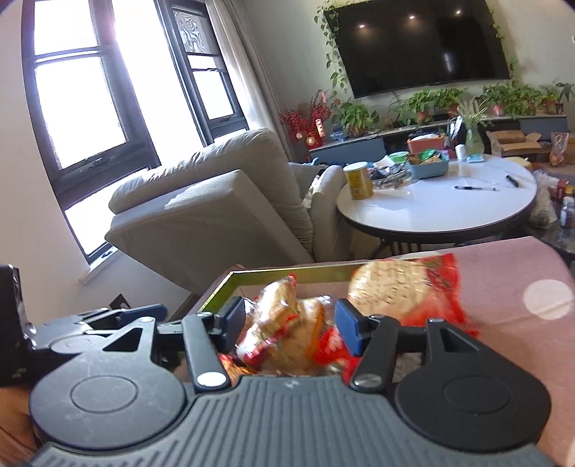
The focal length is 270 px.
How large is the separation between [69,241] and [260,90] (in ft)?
6.187

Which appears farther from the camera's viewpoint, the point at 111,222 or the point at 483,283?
the point at 111,222

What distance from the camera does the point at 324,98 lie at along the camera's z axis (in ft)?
6.527

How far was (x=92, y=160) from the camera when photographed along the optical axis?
0.930 metres

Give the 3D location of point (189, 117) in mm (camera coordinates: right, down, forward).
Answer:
(-693, -838, 1615)

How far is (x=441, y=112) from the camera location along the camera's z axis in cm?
173.9

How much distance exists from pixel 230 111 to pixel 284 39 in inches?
34.14

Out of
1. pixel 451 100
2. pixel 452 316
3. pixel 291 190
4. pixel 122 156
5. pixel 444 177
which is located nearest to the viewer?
pixel 452 316

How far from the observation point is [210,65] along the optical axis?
69.87 inches

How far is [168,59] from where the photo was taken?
1.404 m

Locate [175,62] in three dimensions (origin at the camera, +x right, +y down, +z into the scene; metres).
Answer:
(-0.807, -1.246, 1.450)

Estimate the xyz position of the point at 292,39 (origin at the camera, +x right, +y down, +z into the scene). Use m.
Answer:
(0.023, -1.790, 1.903)

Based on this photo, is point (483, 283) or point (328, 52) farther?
point (328, 52)

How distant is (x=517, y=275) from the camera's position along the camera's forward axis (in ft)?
0.760

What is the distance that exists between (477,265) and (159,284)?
123.1cm

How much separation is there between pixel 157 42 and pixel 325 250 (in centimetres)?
179.3

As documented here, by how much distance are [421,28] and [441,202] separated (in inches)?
76.71

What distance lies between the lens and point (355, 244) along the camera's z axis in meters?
1.106

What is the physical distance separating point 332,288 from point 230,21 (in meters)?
2.454

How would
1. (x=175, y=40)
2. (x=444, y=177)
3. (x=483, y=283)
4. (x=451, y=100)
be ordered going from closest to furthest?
(x=483, y=283), (x=444, y=177), (x=175, y=40), (x=451, y=100)

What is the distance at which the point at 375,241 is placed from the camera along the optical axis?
126.2 cm

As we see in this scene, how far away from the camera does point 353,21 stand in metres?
1.637

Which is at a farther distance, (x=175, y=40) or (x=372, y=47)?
(x=372, y=47)
